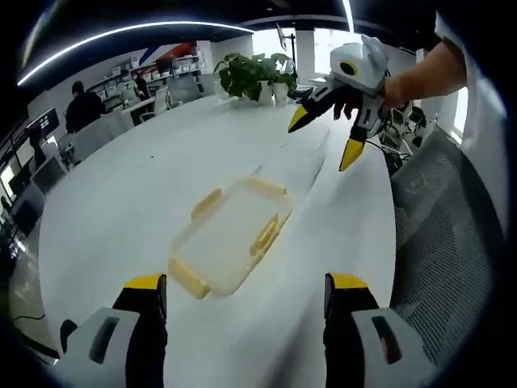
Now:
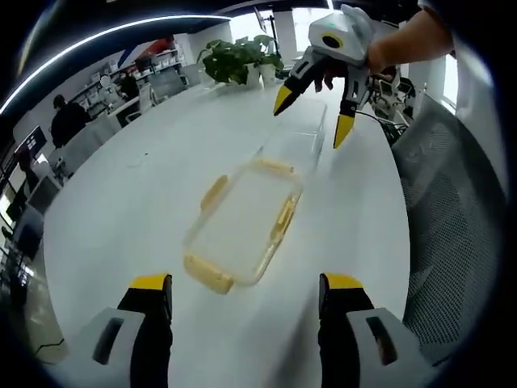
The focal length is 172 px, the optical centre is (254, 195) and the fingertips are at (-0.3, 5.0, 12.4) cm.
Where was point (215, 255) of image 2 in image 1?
[198, 262]
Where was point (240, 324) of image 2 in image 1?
[217, 330]
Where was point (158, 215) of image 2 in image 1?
[153, 217]
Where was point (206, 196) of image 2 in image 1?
[198, 206]
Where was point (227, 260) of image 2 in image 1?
[208, 268]
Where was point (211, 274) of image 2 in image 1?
[190, 279]
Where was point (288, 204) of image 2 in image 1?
[273, 224]
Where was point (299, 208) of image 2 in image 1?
[285, 229]
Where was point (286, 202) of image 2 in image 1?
[270, 222]
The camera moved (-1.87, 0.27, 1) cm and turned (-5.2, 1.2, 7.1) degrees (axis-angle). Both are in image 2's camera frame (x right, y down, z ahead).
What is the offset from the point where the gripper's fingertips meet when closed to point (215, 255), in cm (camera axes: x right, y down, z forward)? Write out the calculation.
In image 1: (198, 262)
Lens distortion: too large to triangulate
Depth by eye: about 19.3 cm
Right of the camera: about -4.6 cm
Down from the camera: about 7.1 cm
From the fingertips = (right, down, depth) - fingertips = (-4.6, 7.1, 19.3) - (-0.3, 5.0, 12.4) = (-4.3, 2.1, 6.9) cm
Between the fingers? no
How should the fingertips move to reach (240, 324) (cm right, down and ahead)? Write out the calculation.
In image 1: (217, 330)
Lens distortion: too large to triangulate
Depth by eye: about 13.7 cm
Right of the camera: about -1.4 cm
Down from the camera: about 13.0 cm
From the fingertips = (right, down, depth) - fingertips = (-1.4, 13.0, 13.7) - (-0.3, 5.0, 12.4) = (-1.1, 8.0, 1.3) cm
Between the fingers? no
